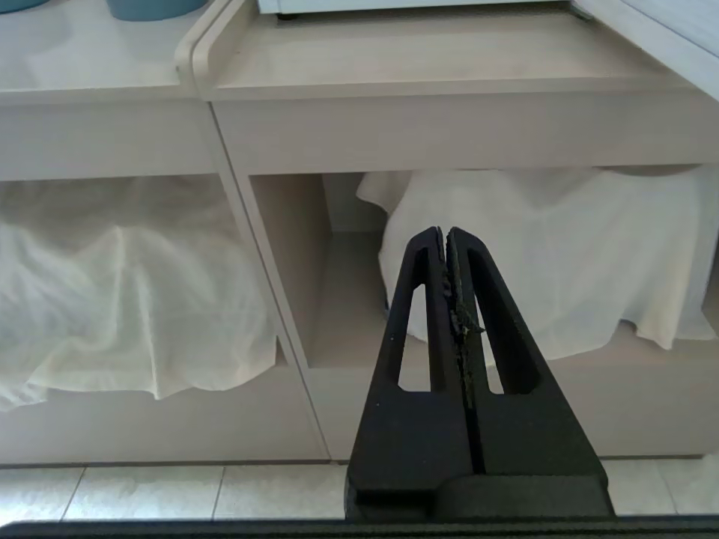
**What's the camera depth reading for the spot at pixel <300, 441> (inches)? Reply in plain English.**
Relative to the camera, the spot at pixel <300, 441> sits at a depth of 39.7 in.

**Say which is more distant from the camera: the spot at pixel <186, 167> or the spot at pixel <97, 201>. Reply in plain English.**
Between the spot at pixel <186, 167> and the spot at pixel <97, 201>, the more distant from the lens is the spot at pixel <97, 201>.

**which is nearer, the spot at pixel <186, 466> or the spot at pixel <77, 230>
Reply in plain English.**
Between the spot at pixel <186, 466> and the spot at pixel <77, 230>, the one that comes first in depth is the spot at pixel <77, 230>.

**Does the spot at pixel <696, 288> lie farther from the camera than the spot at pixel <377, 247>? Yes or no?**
No.

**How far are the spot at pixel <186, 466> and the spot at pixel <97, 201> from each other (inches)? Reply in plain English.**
Taking depth into account, the spot at pixel <186, 466> and the spot at pixel <97, 201> are 24.7 in apart.

